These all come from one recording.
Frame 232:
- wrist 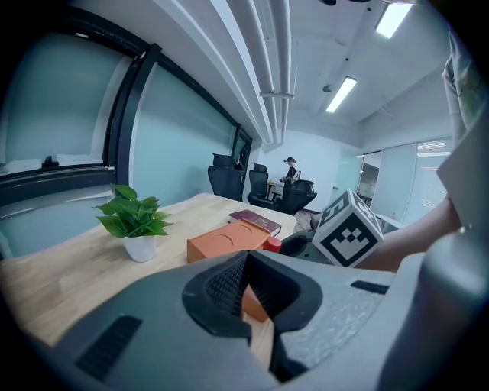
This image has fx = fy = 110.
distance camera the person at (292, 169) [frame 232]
approximately 2777 millimeters
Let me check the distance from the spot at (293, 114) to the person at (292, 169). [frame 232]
approximately 1981 millimeters
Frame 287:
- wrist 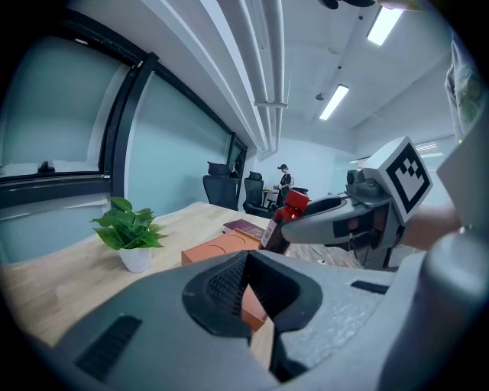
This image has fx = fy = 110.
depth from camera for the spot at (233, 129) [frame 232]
approximately 1891 millimeters
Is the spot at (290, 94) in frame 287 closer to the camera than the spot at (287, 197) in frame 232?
no
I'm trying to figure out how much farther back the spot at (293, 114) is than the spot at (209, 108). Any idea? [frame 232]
approximately 1945 millimeters
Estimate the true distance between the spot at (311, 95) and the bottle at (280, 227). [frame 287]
approximately 3523 millimeters
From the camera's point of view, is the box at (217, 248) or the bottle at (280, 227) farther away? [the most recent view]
the box
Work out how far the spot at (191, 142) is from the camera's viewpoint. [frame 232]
approximately 1110 millimeters
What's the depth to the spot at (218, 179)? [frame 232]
approximately 1187 millimeters
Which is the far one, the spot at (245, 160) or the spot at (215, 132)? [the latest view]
the spot at (245, 160)
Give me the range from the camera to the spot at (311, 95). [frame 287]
approximately 2092 millimeters
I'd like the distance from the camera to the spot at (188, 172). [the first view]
approximately 1194 millimeters
